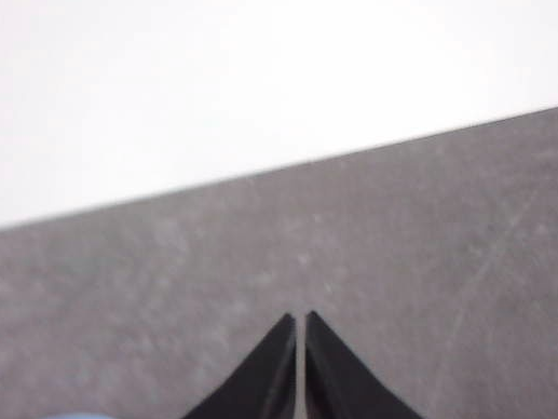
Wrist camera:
Along the viewing direction, how far away is the surface at column 527, row 208 (inches)? No need to be exact.

19 inches

Depth-wise, the surface at column 480, row 378 or the surface at column 186, row 313: which comes first?

the surface at column 480, row 378

When you look at this picture and think about how far things are from the camera, which would you say is nearer, the surface at column 66, row 382 or the surface at column 375, row 222?

the surface at column 66, row 382

Depth reading at the surface at column 419, row 186 (inches)? No need to be exact.

23 inches

I want to know how far the surface at column 419, row 186 is from the surface at column 66, row 382. Give it in inches. No need to be exact.

17 inches

Depth of the surface at column 51, row 359 from the viewer (inches)? No need to be exact.

18 inches

What's the spatial distance between the surface at column 480, row 378 and the surface at column 51, row 359 (inches)? No need to be exact.

15 inches

